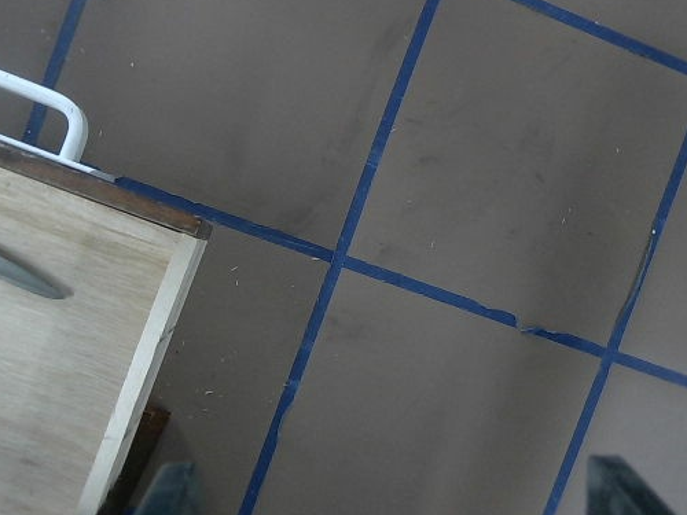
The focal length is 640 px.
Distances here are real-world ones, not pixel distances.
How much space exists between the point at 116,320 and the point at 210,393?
0.153 metres

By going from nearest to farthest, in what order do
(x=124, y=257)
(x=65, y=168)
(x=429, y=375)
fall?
(x=65, y=168) < (x=124, y=257) < (x=429, y=375)

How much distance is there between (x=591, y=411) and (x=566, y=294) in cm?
10.1

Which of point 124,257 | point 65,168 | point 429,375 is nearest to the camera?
point 65,168

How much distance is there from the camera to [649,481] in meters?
0.541

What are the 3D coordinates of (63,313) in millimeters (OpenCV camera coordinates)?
(-157, 32, 357)

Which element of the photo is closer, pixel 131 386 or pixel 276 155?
pixel 131 386

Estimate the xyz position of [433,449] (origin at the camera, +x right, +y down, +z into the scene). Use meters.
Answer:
(0.073, 0.155, 0.518)

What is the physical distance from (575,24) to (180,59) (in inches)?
12.04

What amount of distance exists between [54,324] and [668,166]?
46.8 cm

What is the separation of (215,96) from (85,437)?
254 millimetres

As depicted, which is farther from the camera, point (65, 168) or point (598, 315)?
point (598, 315)

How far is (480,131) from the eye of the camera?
49.8cm

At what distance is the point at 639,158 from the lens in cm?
51.4

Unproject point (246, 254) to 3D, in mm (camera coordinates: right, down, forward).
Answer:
(-74, -2, 488)

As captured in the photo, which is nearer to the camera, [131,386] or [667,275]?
[131,386]

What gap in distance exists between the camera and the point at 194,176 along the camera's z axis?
0.479 metres

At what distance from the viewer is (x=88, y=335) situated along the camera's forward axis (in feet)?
1.178

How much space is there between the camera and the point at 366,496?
1.692 feet

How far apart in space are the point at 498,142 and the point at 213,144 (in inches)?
8.66

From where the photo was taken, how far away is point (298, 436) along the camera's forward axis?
50.5 cm

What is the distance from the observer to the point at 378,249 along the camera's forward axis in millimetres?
498

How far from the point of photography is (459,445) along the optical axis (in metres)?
0.520
